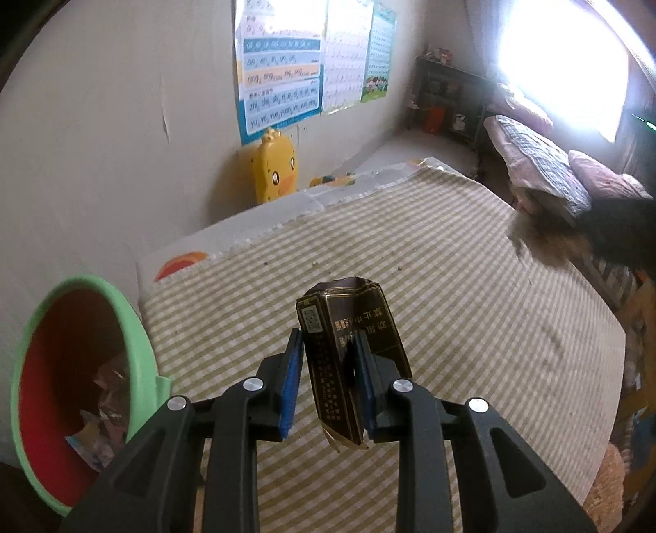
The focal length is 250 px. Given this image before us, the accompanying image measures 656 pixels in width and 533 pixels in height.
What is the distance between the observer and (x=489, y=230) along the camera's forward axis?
298 millimetres

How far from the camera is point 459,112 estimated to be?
1699 millimetres

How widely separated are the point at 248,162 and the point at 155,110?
1.029 feet

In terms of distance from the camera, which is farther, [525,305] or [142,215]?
[142,215]

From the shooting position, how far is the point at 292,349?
3.87 inches

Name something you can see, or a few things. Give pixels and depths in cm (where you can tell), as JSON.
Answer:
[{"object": "bin", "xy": [82, 390]}, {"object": "dark carton", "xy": [349, 353], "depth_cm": 10.7}]

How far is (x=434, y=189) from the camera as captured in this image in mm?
347

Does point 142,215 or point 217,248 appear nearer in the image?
point 217,248

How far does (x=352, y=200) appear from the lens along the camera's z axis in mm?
307

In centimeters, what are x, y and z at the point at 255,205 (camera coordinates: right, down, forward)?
(-21.4, -20.8, 69.7)

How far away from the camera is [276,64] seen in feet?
1.538

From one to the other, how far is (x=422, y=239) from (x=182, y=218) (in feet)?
1.584

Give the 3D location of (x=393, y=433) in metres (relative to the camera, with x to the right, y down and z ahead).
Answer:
(0.020, 0.047, 0.063)

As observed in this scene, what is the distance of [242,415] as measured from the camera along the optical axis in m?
0.062

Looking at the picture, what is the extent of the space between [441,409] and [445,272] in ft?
0.651

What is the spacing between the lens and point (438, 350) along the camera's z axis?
0.615ft

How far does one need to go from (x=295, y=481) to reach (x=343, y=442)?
0.230 ft

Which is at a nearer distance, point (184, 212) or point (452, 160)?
point (184, 212)
